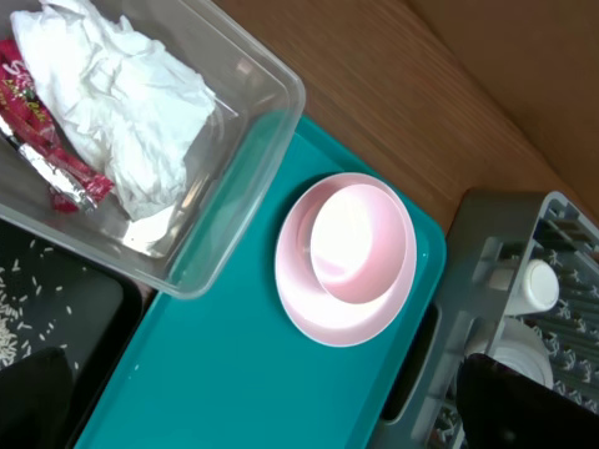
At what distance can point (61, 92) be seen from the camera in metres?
0.276

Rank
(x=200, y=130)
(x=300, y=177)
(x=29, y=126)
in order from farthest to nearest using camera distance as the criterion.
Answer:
1. (x=300, y=177)
2. (x=200, y=130)
3. (x=29, y=126)

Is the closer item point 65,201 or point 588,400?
point 65,201

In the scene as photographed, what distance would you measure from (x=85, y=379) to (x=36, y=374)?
0.988 feet

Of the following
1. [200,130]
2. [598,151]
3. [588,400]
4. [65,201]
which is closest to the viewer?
[65,201]

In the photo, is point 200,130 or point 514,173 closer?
point 200,130

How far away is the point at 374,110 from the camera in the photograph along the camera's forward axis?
18.75 inches

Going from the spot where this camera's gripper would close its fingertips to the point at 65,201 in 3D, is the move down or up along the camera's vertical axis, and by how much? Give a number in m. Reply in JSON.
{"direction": "up", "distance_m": 0.052}

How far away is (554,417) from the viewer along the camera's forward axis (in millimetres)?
69

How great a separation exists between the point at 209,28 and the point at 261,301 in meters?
0.254

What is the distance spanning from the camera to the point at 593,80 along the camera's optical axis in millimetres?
482

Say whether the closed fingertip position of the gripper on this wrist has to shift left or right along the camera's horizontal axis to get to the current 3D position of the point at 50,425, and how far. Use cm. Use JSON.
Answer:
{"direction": "left", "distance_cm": 4.5}

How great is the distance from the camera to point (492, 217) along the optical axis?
508 mm

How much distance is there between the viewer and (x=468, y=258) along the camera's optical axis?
0.507 meters

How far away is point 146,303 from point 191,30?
23.0cm

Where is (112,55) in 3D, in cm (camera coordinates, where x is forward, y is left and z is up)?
(29.3, 14.0, 12.7)

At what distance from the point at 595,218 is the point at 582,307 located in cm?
15.1

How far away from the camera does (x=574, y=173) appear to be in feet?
2.090

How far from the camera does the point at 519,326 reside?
1.580 ft

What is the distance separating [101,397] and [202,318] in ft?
0.353

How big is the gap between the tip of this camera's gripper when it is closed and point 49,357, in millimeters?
47

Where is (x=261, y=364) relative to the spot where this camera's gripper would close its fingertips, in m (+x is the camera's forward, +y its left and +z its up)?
(0.321, 0.031, -0.111)

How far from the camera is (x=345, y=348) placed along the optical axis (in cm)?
46.9

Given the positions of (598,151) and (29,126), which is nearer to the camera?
(29,126)

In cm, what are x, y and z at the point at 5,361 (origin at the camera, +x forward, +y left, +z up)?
(29.8, 23.1, -10.8)

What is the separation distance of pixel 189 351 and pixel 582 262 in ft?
1.827

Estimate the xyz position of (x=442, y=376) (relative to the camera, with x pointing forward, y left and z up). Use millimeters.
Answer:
(468, -160, -171)
